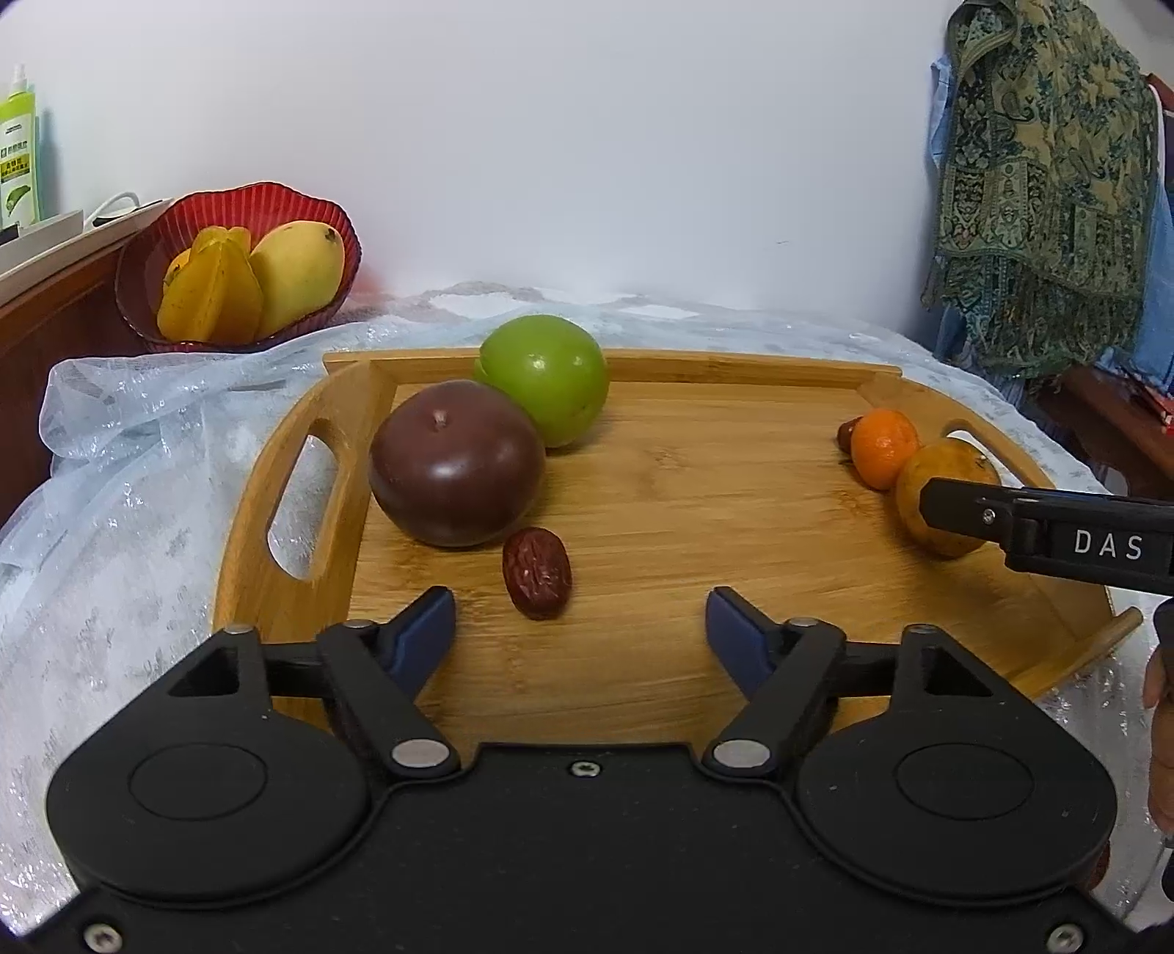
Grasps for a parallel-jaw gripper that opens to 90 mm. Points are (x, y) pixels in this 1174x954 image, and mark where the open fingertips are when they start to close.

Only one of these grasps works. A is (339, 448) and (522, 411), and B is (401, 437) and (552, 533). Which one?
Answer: B

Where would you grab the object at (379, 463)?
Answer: [[346, 489], [573, 476]]

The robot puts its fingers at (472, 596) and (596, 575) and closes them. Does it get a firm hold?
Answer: Yes

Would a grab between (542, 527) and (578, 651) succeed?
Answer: No

